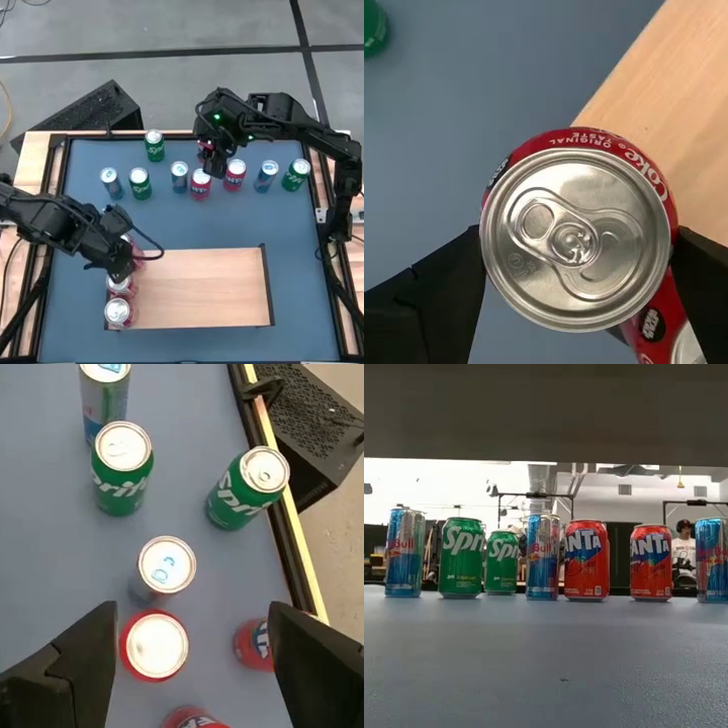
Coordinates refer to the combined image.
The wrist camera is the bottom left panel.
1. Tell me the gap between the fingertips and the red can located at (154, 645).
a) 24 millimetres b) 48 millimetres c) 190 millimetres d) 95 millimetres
c
